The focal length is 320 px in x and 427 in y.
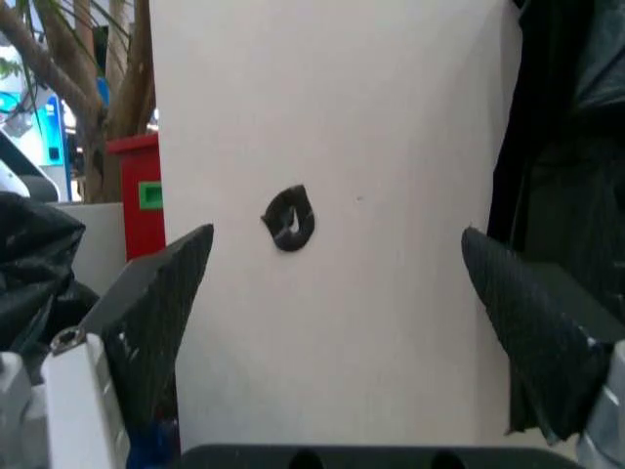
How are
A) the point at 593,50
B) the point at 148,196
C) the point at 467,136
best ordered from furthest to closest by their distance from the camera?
1. the point at 148,196
2. the point at 467,136
3. the point at 593,50

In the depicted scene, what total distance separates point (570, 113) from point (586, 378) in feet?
1.090

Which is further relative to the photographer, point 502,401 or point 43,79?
point 43,79

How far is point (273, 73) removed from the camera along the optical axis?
41.3cm

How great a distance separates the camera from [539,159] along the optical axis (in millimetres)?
333

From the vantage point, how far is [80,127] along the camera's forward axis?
0.779 meters

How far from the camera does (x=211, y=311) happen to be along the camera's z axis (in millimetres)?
456

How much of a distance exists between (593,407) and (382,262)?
0.350 metres

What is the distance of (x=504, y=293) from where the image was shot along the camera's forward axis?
0.322 feet

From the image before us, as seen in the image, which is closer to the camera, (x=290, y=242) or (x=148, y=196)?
(x=290, y=242)

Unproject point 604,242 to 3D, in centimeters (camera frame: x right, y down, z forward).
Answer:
(30.5, 0.5, 32.8)

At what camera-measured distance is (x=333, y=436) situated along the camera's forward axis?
452 millimetres

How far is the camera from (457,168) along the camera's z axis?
0.400m

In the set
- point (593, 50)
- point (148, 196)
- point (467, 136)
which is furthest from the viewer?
point (148, 196)

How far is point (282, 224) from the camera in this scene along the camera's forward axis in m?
0.432

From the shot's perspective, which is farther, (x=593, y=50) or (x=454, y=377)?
(x=454, y=377)

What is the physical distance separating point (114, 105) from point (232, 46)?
1.749ft

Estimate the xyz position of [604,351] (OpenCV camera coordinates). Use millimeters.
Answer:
(64, 19, 69)

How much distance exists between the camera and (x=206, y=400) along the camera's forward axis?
470mm

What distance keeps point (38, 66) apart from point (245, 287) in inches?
26.66

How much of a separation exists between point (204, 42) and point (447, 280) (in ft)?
1.305

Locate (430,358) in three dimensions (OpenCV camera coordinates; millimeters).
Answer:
(162, 123, 426)

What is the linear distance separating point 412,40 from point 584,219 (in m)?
0.239
